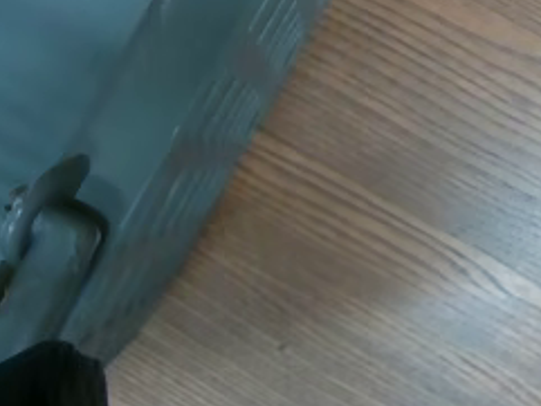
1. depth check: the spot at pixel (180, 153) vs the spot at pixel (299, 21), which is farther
the spot at pixel (299, 21)
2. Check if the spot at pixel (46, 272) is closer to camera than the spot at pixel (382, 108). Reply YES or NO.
YES
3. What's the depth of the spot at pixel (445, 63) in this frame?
397 mm
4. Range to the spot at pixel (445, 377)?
400 mm
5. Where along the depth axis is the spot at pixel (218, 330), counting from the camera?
420 mm
